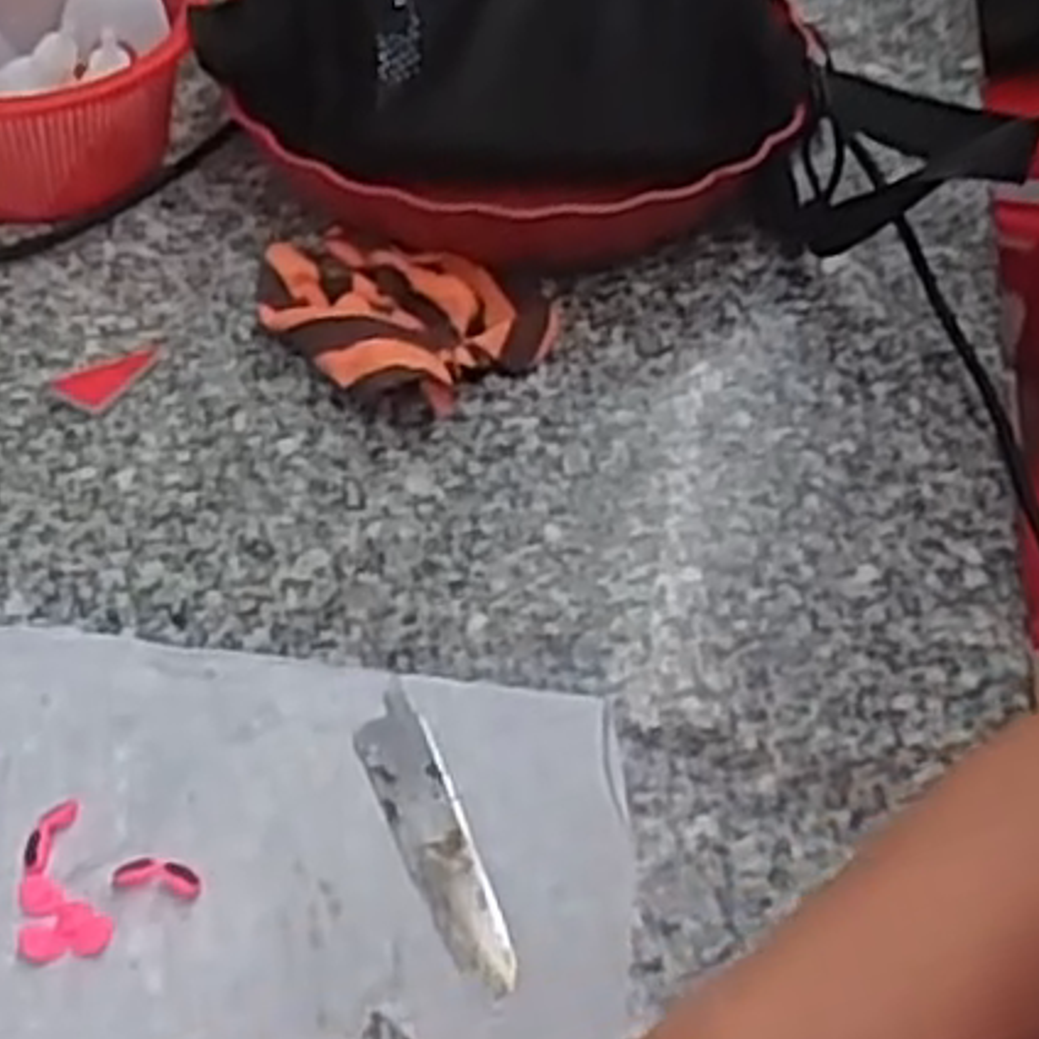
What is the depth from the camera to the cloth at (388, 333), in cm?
58.2
